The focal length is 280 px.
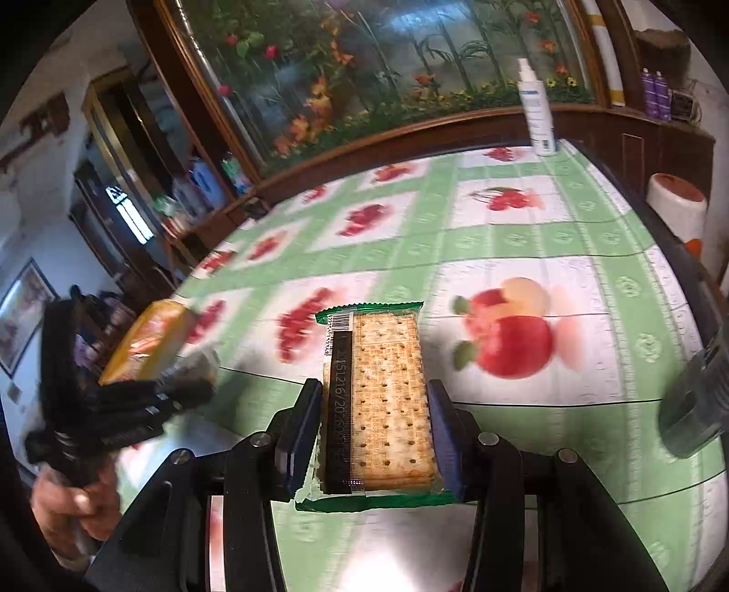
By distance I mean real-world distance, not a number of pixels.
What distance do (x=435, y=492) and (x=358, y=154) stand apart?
131.3 cm

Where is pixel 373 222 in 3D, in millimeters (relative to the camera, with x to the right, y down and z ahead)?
(2, -125, 371)

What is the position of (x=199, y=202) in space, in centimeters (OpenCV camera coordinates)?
(-115.4, -74.3, 151.8)

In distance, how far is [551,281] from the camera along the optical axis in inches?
7.36

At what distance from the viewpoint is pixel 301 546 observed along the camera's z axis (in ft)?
0.394

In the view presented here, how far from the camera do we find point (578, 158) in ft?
0.939

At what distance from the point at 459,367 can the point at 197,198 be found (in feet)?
6.441

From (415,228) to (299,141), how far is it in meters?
1.243

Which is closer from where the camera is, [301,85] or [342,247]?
[342,247]

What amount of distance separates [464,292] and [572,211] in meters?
0.169

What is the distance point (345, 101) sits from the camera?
101.1cm

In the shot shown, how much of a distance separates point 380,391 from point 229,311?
0.324 metres

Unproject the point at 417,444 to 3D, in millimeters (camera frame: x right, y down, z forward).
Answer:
(17, 48, 95)

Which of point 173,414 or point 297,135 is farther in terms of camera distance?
point 297,135

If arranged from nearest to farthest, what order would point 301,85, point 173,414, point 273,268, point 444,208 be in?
1. point 173,414
2. point 444,208
3. point 273,268
4. point 301,85

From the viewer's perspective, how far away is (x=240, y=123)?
1.187 meters

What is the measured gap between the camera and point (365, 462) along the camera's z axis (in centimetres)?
9.2

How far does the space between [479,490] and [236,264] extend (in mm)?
539

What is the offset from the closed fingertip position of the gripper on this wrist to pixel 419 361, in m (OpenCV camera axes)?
(0.020, -0.015, -0.007)

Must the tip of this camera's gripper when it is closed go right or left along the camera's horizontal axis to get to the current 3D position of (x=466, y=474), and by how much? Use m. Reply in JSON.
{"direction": "right", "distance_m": 0.025}

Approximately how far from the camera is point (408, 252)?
285 millimetres

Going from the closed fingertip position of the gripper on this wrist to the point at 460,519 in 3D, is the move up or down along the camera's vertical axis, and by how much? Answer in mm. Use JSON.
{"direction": "down", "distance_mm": 67}

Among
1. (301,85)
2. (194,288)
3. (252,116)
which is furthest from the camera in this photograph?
(252,116)

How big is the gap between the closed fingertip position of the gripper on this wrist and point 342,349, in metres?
0.025

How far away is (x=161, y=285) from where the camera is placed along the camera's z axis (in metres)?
3.095

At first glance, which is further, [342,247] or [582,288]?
[342,247]

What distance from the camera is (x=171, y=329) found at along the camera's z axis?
1.101 feet
